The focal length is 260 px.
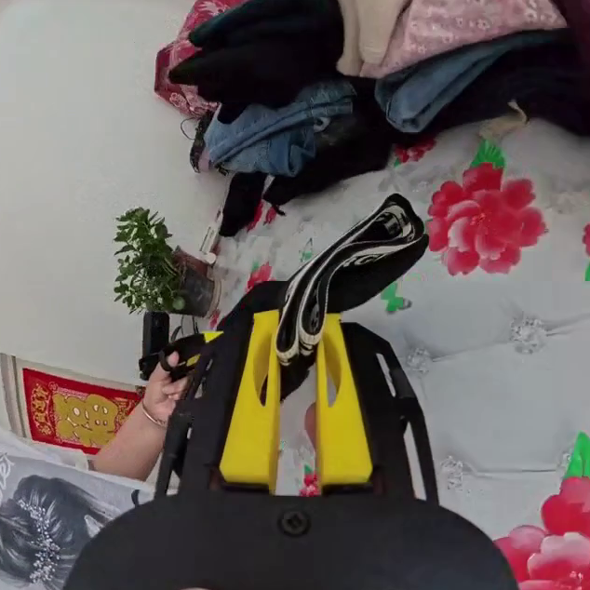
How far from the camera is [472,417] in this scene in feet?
0.59

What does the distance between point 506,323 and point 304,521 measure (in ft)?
0.76

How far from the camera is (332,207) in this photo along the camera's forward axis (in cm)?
46.3

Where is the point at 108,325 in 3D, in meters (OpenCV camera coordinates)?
(-0.985, 0.141, 1.159)

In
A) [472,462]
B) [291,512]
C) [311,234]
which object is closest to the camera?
[291,512]

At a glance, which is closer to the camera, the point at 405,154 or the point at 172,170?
the point at 405,154

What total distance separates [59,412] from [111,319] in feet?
2.88

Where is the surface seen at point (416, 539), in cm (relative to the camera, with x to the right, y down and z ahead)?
(2.6, 4.9, 3.5)

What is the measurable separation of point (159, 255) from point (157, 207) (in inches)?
17.95

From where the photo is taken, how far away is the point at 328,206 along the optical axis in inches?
18.81

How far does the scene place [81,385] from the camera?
1.27 metres

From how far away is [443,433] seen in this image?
0.20 meters

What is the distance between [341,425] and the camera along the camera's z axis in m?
0.07

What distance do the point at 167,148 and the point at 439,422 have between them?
147.5cm

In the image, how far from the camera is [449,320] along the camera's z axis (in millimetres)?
231

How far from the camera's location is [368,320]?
31.8 cm

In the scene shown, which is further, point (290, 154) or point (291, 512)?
point (290, 154)

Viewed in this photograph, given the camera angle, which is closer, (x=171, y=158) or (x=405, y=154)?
(x=405, y=154)

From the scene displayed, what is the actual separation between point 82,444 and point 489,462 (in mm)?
2253

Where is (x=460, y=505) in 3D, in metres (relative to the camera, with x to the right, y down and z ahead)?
(0.145, 0.175, 0.150)

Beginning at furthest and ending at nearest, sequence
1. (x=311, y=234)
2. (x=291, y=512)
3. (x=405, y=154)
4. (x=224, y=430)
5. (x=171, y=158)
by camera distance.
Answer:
(x=171, y=158) → (x=311, y=234) → (x=405, y=154) → (x=224, y=430) → (x=291, y=512)

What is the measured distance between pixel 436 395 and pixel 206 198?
1.34 m

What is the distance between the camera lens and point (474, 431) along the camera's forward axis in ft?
0.57
